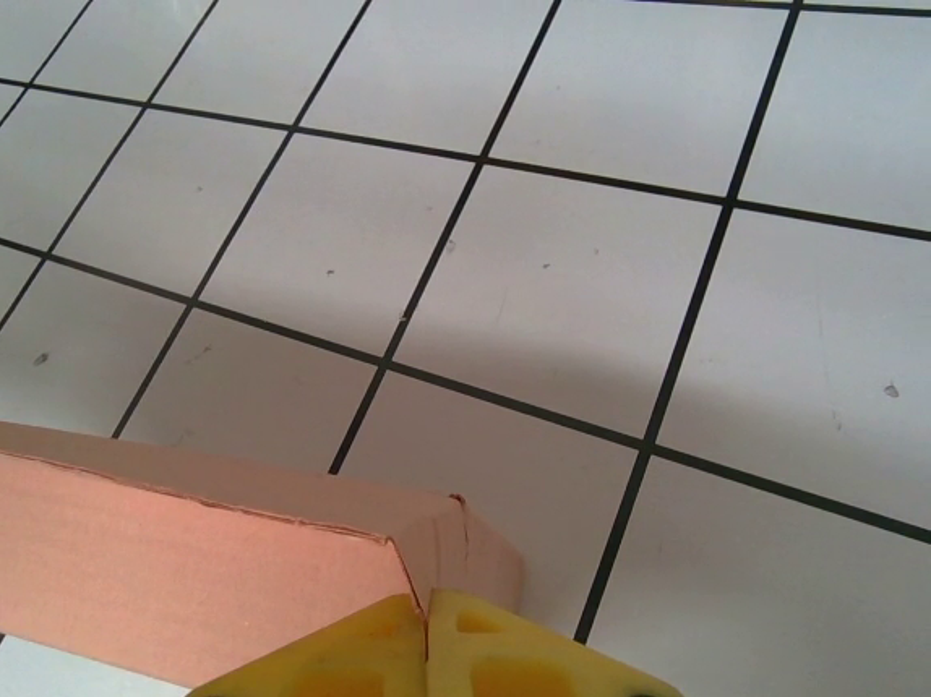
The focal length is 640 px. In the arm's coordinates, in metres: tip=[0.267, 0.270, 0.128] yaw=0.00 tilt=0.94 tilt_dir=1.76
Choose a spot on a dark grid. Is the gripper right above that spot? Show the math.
Dark grid: pixel (644, 446)
Where the gripper would land: (523, 669)
Gap right in the image: about 0.046 m
Gap up in the image: about 0.066 m
Image right, in the arm's axes = (cos(yaw), sin(yaw)) = (cos(0.00), sin(0.00)) = (1.000, 0.000)
Image up, in the arm's axes = (-sin(yaw), cos(yaw)) = (0.000, 1.000)
Move = gap right * image right + gap up * image up = 0.046 * (1.000, 0.000) + 0.066 * (0.000, 1.000) = (0.046, 0.066) m
Target = tip + move = (0.267, 0.270) + (0.046, 0.066) = (0.313, 0.336) m
Distance to move = sqrt(0.046^2 + 0.066^2) = 0.080 m
Lined up (within 0.02 m)? 0.080 >= 0.02, so no
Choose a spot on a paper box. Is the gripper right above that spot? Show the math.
Paper box: pixel (154, 560)
Where the gripper would land: (523, 669)
Gap right in the image: about -0.051 m
Gap up in the image: about 0.014 m
Image right, in the arm's axes = (cos(yaw), sin(yaw)) = (cos(0.00), sin(0.00)) = (1.000, 0.000)
Image up, in the arm's axes = (-sin(yaw), cos(yaw)) = (0.000, 1.000)
Move = gap right * image right + gap up * image up = -0.051 * (1.000, 0.000) + 0.014 * (0.000, 1.000) = (-0.051, 0.014) m
Target = tip + move = (0.267, 0.270) + (-0.051, 0.014) = (0.216, 0.284) m
Distance to move = sqrt((-0.051)^2 + 0.014^2) = 0.053 m
Lined up (within 0.02 m)? 0.053 >= 0.02, so no
